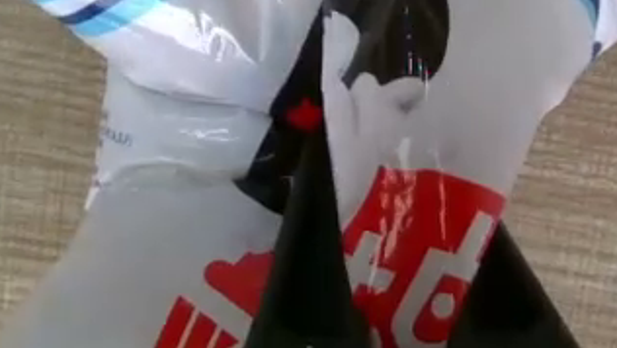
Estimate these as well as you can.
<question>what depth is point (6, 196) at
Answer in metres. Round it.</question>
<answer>Depth: 0.16 metres.</answer>
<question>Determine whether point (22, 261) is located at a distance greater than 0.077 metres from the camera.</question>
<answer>yes</answer>
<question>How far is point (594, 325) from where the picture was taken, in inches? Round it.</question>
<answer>That's 6 inches.</answer>
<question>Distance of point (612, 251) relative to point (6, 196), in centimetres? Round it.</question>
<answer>Approximately 15 centimetres.</answer>
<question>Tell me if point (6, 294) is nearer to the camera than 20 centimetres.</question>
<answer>yes</answer>
